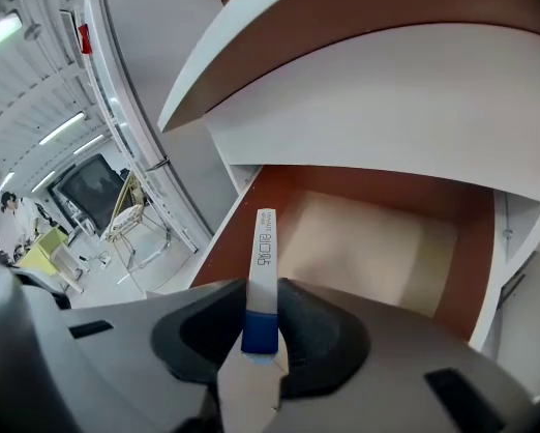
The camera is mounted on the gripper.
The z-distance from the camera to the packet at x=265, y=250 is 12.3 cm.
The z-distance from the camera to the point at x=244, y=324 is 9.4 cm.
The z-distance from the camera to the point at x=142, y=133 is 33.1 cm.
